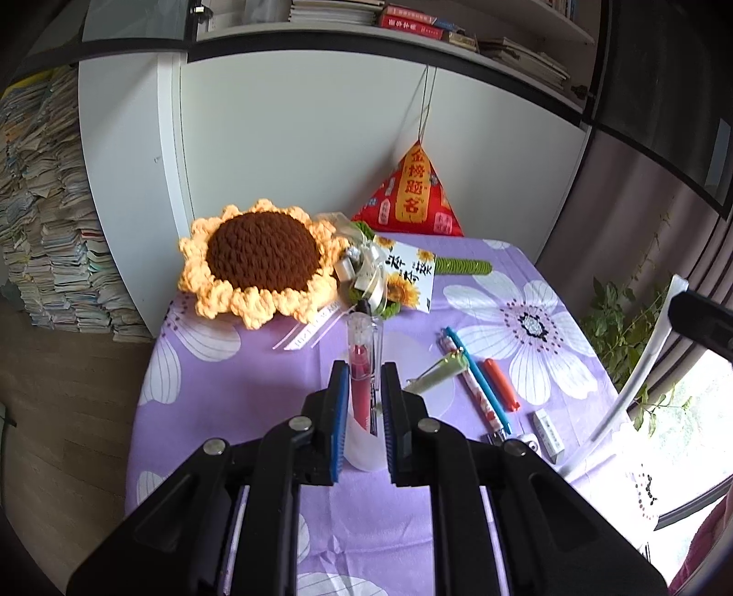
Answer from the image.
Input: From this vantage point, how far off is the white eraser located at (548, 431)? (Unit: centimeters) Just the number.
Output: 22.4
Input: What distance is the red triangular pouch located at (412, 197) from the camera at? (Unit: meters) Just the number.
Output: 0.501
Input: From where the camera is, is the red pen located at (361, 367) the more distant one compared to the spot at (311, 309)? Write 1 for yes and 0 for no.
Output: 0
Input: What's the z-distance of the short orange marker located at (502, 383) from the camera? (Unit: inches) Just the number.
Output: 10.5
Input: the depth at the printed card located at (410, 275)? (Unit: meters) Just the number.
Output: 0.346
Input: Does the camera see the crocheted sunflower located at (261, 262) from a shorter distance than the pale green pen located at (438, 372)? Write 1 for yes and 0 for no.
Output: 0
